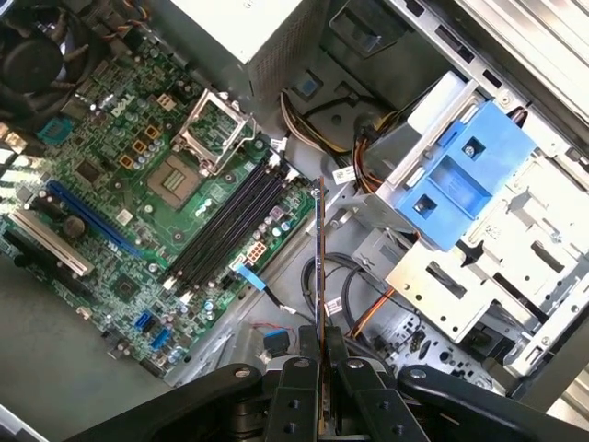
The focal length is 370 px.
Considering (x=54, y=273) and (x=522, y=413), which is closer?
(x=522, y=413)

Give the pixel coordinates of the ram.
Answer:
[319,267]

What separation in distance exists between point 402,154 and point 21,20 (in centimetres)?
26.1

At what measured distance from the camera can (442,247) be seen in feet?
0.68

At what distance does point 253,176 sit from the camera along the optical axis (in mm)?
348

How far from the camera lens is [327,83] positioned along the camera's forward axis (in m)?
0.36

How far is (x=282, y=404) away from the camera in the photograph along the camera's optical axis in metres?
0.09

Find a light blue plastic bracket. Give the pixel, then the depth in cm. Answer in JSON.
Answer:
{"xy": [460, 176], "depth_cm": 21.3}

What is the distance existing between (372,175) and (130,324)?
0.905 feet

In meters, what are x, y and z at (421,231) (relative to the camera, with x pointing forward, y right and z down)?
(0.208, 0.072, 0.004)

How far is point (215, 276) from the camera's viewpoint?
0.35 metres

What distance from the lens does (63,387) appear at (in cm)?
27.1

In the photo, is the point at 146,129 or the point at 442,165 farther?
the point at 146,129

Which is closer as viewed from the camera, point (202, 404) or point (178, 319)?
point (202, 404)

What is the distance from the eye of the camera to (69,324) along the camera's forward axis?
0.33 m

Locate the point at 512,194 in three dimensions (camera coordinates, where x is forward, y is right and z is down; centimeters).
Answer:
(21.9, 13.2, -1.9)

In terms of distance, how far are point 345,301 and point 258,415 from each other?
24.5cm

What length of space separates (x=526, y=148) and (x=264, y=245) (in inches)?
9.04

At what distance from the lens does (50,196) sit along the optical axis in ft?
1.12
